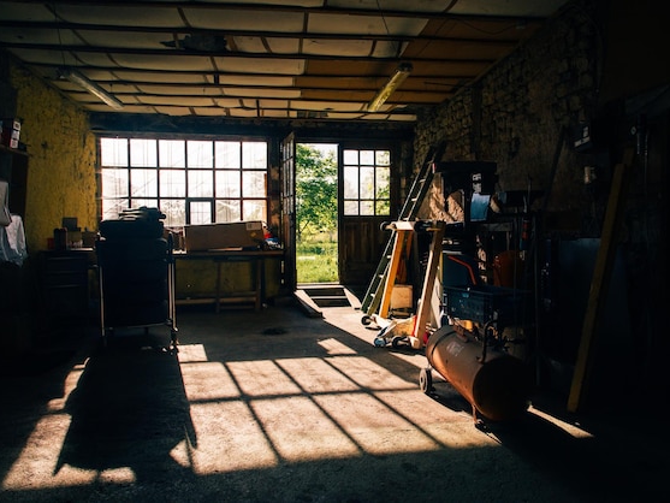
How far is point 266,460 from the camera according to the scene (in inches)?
111

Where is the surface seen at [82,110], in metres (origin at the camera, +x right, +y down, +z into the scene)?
(-4.29, -2.40, 8.49)

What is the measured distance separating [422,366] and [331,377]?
0.95 m

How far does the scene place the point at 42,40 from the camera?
553 centimetres

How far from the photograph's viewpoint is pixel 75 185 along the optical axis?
26.3ft

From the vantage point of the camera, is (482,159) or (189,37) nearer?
(189,37)

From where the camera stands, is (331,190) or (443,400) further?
(331,190)

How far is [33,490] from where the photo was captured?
245 centimetres

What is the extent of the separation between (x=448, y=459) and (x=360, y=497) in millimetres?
676

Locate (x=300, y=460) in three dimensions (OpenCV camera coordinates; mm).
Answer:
(-196, 1173, 2821)

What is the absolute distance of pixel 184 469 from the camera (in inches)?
106

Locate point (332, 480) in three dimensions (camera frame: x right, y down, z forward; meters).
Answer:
(-0.01, 1.18, 2.58)

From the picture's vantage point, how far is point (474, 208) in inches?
245

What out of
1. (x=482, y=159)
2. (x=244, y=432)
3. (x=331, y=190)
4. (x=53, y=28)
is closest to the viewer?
(x=244, y=432)

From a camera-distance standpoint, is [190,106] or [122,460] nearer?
[122,460]

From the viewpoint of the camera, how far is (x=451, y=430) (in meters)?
3.27

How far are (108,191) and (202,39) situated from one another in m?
4.44

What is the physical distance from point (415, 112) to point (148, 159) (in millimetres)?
4917

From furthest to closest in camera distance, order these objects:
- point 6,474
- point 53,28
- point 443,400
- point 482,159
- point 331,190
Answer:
point 331,190 > point 482,159 > point 53,28 > point 443,400 > point 6,474

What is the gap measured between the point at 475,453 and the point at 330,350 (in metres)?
2.79

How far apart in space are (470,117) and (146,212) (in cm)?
466

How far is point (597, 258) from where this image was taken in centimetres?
383

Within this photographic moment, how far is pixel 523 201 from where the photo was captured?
16.0 ft
